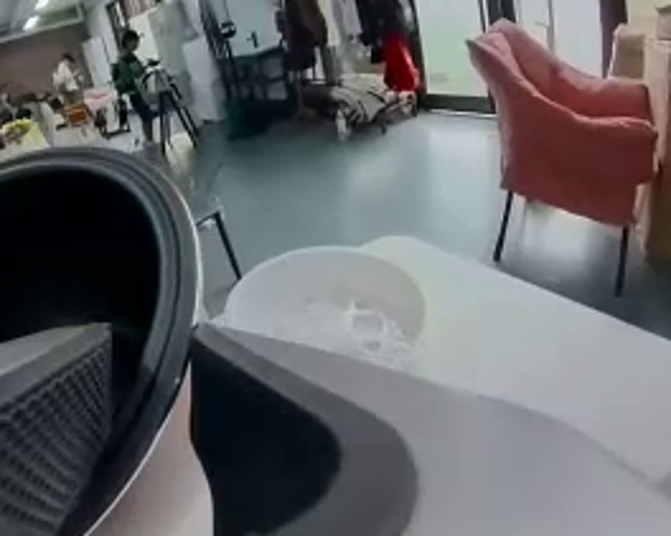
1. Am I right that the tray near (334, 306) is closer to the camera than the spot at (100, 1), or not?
yep
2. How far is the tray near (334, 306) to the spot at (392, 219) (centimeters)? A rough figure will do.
164 centimeters
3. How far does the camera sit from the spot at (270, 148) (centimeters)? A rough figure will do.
309 centimeters
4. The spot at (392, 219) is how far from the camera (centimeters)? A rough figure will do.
207 centimeters
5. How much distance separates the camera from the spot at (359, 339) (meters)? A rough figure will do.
0.43 meters
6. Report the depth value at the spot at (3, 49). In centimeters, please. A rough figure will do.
351 centimeters
